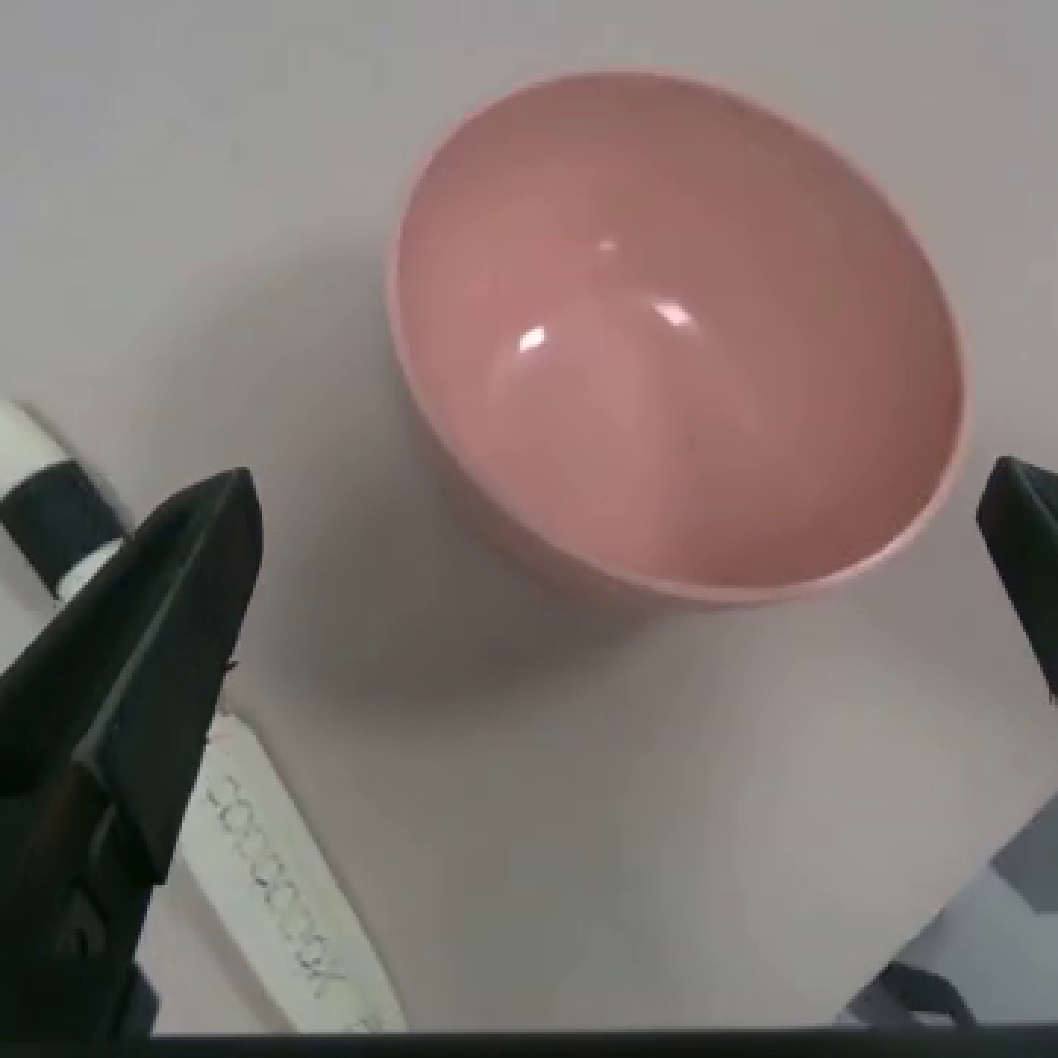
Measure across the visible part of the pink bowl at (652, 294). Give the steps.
Actual span ≈ 15.3 cm
Opposite edges: (547, 84), (801, 591)
Apparent span = √((801 − 547)² + (591 − 84)²) = 567 px
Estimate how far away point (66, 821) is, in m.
0.07
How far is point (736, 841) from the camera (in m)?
0.27
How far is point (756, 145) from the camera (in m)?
0.28
